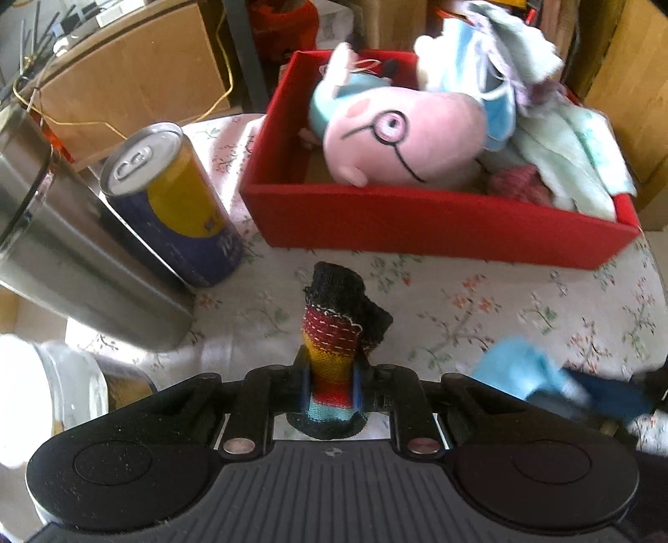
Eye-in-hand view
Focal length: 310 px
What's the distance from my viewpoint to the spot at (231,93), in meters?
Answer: about 0.488 m
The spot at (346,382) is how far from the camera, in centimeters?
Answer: about 12.1 cm
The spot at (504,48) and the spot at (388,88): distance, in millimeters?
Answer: about 98 mm
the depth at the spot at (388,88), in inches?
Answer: about 6.2 in
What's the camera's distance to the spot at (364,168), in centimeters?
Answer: about 16.7 cm
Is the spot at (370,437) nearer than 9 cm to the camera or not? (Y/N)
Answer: N
